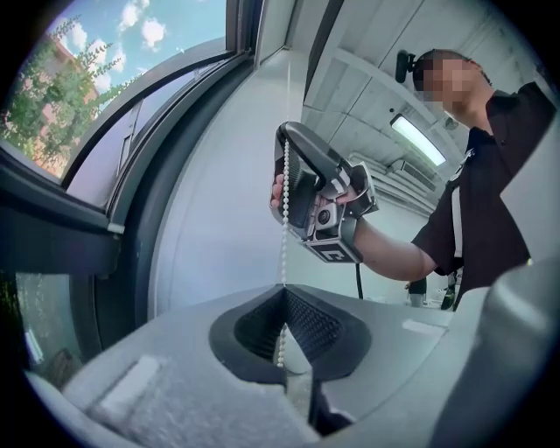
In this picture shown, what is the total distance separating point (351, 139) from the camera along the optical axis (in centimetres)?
153.2

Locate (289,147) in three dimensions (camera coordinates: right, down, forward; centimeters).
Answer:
(1.1, -9.0, 14.4)

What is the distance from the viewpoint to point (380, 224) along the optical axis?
2.06 meters

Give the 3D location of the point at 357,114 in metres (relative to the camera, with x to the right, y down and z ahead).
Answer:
(0.914, -1.288, 1.161)

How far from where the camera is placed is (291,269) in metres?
1.65

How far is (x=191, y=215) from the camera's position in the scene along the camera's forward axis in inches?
8.68

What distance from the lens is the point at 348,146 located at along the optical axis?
1.66 meters

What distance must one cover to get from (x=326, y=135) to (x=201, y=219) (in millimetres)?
1977

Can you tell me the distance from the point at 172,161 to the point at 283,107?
34.3 centimetres

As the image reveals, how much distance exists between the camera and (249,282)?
21.4 cm

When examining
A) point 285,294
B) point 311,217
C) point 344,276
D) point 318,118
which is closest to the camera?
point 285,294

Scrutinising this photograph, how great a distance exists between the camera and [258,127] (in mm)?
290

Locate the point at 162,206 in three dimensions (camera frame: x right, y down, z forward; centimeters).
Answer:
(-22.5, -3.3, 20.4)

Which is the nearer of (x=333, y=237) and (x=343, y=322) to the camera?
(x=343, y=322)

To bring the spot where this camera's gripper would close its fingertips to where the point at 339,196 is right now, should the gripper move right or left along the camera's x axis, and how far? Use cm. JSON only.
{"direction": "right", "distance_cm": 7.1}

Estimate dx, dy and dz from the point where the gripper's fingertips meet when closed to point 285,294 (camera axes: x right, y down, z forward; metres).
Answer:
(-0.003, 0.003, -0.013)

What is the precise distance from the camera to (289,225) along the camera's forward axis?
173 mm

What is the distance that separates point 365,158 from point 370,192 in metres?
2.20

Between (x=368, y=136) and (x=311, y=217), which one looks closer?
(x=311, y=217)

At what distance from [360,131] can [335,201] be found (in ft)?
6.40

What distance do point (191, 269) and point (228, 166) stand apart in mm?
213

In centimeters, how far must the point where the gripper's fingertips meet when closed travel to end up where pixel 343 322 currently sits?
6.0

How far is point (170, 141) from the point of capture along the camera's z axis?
0.20 meters

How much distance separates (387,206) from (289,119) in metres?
2.81

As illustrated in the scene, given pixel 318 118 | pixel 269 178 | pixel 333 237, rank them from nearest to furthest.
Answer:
pixel 333 237
pixel 269 178
pixel 318 118

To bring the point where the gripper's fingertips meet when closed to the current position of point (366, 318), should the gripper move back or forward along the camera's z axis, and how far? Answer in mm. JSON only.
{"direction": "back", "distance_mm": 57}

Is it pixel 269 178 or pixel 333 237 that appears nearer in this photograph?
pixel 333 237
